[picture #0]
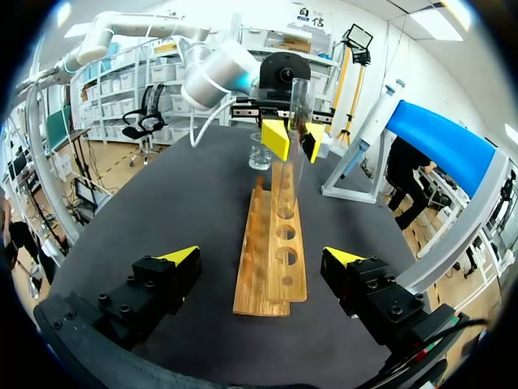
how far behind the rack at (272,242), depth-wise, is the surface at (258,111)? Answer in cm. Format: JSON {"answer_cm": 3.6}
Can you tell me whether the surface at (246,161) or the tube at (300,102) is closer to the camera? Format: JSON {"answer": "tube at (300,102)"}
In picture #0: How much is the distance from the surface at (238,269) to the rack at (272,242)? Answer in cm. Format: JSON {"answer_cm": 9.0}
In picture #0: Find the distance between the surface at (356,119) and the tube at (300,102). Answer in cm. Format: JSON {"answer_cm": 248.7}
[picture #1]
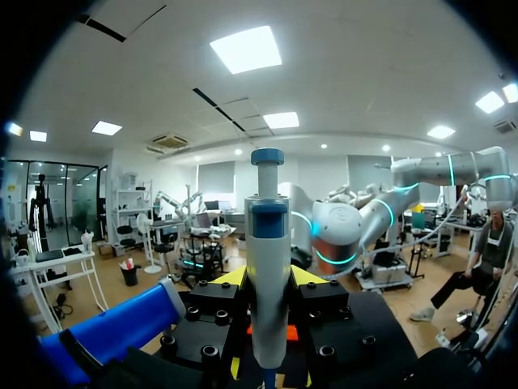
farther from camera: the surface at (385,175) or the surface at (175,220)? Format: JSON {"answer": "surface at (385,175)"}
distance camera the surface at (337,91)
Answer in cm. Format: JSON {"answer_cm": 189.3}
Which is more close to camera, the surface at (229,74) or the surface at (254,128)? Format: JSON {"answer": "surface at (229,74)"}
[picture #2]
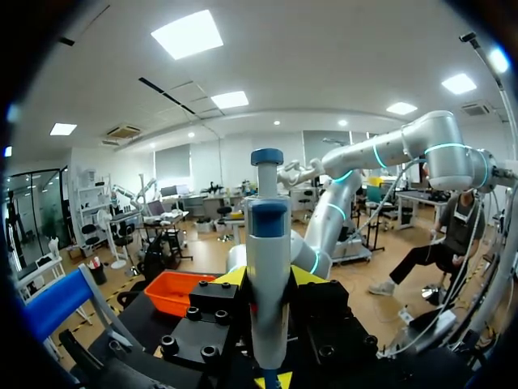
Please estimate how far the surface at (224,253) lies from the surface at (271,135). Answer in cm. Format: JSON {"answer_cm": 374.8}
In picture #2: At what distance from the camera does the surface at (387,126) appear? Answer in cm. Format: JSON {"answer_cm": 376.6}
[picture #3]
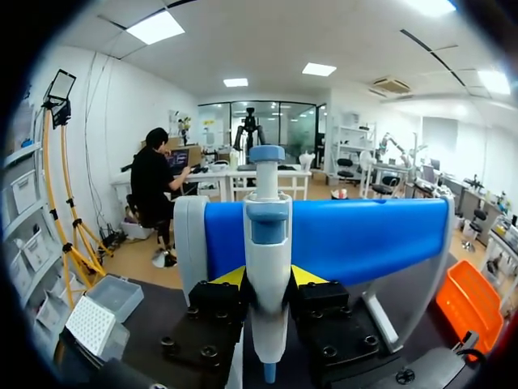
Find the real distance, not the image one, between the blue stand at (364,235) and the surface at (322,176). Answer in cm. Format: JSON {"answer_cm": 398.6}
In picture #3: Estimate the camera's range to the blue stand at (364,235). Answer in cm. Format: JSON {"answer_cm": 11.2}
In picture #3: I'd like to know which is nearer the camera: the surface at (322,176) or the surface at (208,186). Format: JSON {"answer": "surface at (208,186)"}
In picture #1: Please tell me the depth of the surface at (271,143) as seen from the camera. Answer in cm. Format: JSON {"answer_cm": 402.6}
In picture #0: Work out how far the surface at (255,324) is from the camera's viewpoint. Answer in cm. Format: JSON {"answer_cm": 15.7}
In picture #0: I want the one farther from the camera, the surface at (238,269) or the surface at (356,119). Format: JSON {"answer": "surface at (356,119)"}
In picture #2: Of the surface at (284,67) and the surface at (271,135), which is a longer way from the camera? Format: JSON {"answer": "surface at (271,135)"}
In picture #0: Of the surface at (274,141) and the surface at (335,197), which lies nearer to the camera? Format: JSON {"answer": "surface at (274,141)"}
